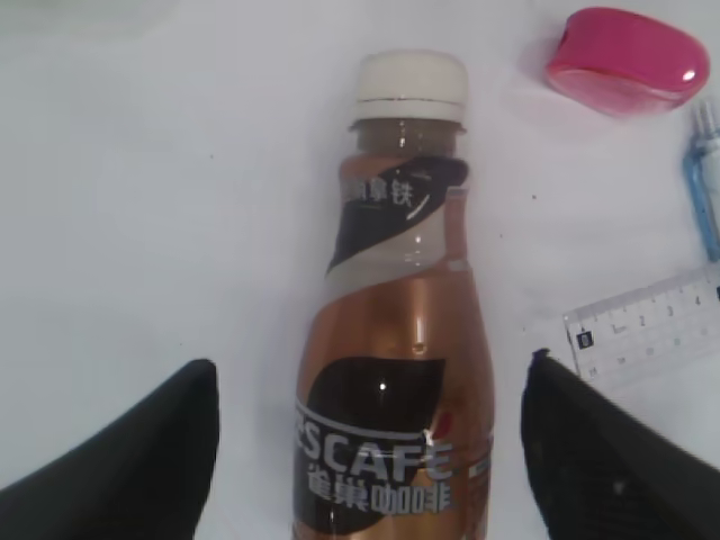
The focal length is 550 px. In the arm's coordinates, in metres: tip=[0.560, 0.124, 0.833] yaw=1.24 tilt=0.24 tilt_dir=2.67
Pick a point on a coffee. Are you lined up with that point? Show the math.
Coffee: at (396, 338)
Going straight down, the gripper lands at: (367, 369)
Offset right in the picture ≈ 0.007 m
Offset up in the picture ≈ 0.007 m
Picture right, in the arm's axes = (cos(yaw), sin(yaw)) = (cos(1.24), sin(1.24)) = (0.325, 0.946)
Picture up, in the arm's axes = (-sin(yaw), cos(yaw)) = (-0.946, 0.325)
Move = offset right × picture right + offset up × picture up = 0.007 × (0.325, 0.946) + 0.007 × (-0.946, 0.325) = (-0.004, 0.009) m
New position = tip + move = (0.560, 0.124) + (-0.004, 0.009) = (0.556, 0.133) m
Length of the move = √((-0.004)² + 0.009²) = 0.010 m
Lined up (within 0.02 m)? 0.010 < 0.02, so yes
